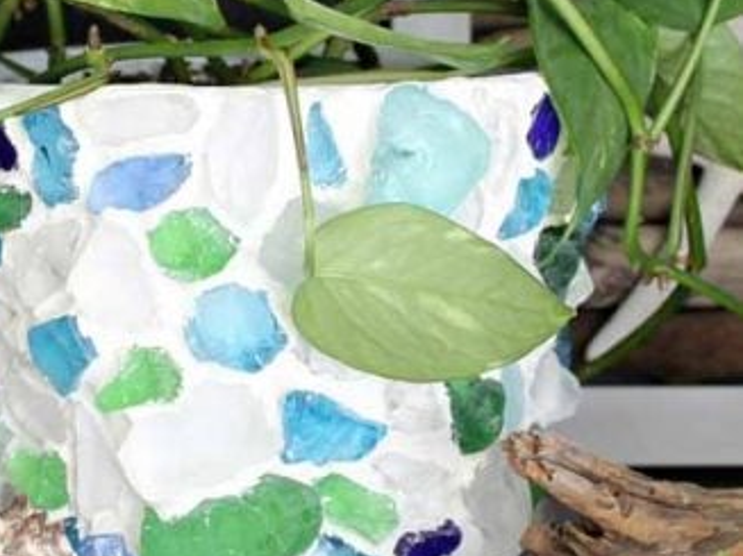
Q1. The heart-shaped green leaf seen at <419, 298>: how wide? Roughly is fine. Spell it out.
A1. thirty-seven millimetres

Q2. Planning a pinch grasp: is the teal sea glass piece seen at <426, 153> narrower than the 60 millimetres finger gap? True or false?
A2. true

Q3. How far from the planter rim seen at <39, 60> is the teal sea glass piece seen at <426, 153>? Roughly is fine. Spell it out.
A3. two hundred thirteen millimetres

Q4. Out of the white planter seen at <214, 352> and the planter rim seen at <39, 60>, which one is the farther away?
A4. the planter rim

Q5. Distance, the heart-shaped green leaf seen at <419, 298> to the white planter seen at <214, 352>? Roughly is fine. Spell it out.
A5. sixty-three millimetres

